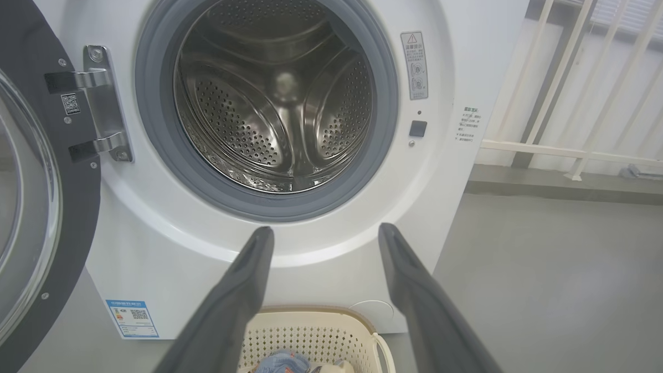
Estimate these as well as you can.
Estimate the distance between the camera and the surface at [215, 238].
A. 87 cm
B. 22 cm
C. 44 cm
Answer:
C.
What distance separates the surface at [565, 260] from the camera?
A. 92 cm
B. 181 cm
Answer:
A.
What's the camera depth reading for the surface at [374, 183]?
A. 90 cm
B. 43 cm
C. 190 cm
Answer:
B.
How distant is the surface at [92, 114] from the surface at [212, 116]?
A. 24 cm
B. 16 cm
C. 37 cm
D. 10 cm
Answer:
C.
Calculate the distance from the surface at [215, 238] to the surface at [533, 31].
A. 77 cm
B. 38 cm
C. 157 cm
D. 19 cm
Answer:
C.
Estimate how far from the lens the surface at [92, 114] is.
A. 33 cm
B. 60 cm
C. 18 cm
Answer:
A.
